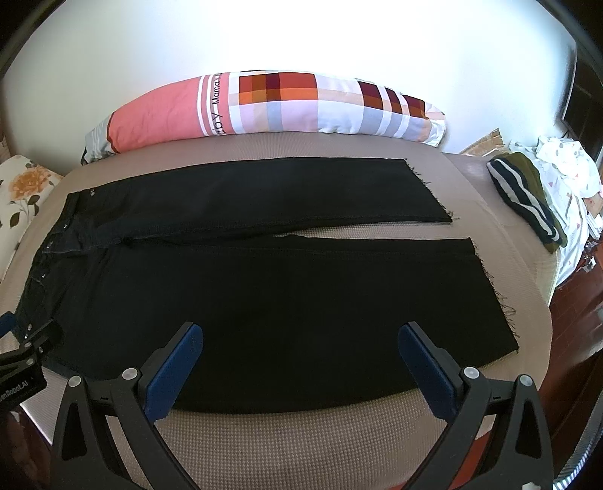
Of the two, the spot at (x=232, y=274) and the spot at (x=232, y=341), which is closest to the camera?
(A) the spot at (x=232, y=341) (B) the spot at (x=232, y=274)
(A) the spot at (x=232, y=341)
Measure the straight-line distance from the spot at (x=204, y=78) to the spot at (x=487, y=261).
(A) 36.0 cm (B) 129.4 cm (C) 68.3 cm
(C) 68.3 cm
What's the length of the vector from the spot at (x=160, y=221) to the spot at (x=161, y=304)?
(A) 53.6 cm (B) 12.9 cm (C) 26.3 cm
(B) 12.9 cm
